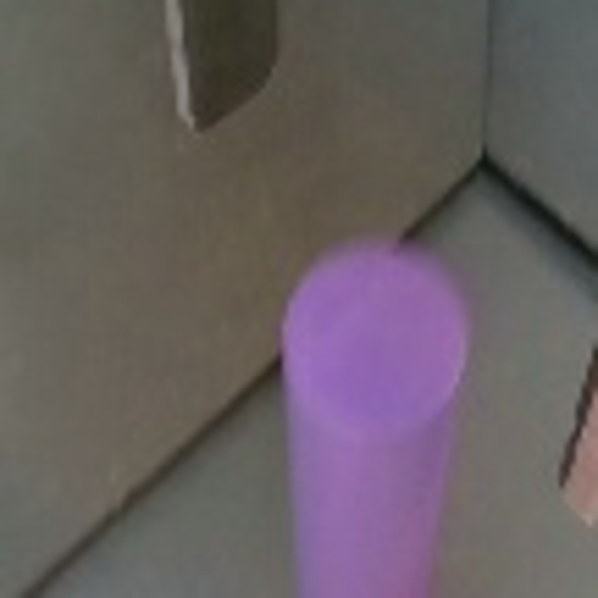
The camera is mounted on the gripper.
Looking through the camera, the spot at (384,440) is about 14.4 centimeters away.
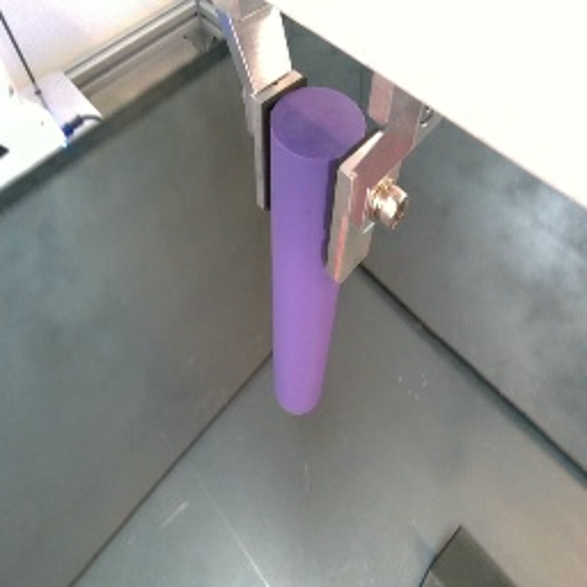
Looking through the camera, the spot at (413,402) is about 36.2 centimeters away.
